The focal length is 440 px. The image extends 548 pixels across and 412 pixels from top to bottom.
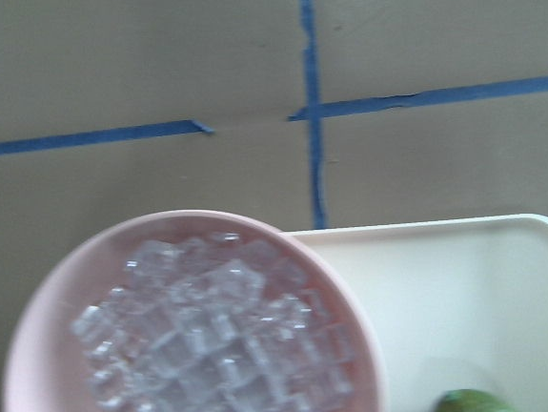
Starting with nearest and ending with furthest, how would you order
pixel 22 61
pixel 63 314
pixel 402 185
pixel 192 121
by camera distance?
1. pixel 63 314
2. pixel 402 185
3. pixel 192 121
4. pixel 22 61

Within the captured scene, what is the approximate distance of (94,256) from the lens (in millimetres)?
284

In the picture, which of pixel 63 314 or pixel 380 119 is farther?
pixel 380 119

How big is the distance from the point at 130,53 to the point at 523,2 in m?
0.282

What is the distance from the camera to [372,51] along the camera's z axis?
1.018 feet

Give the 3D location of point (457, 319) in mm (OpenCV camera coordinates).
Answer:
(124, 77, 294)

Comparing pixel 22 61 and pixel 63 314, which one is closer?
pixel 63 314

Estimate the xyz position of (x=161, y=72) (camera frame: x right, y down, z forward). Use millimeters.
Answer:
(-85, -100, 334)

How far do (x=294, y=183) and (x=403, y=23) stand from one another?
0.441 feet

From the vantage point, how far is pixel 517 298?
0.947 feet

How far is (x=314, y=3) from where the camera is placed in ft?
1.038

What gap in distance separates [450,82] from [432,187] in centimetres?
7.3

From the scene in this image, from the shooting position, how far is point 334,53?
1.031 ft

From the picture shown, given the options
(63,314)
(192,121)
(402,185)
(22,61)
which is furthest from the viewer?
(22,61)

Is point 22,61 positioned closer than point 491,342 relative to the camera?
No

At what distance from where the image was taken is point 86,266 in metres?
0.283

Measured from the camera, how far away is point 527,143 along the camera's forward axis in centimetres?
29.4

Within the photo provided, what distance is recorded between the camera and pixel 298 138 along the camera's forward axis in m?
0.319

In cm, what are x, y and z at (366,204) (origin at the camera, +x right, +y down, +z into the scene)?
(6.5, -0.1, 31.0)

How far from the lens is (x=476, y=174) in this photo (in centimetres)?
29.9

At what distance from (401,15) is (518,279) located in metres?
0.197

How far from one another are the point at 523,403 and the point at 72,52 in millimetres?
412

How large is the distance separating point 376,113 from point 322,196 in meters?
0.070
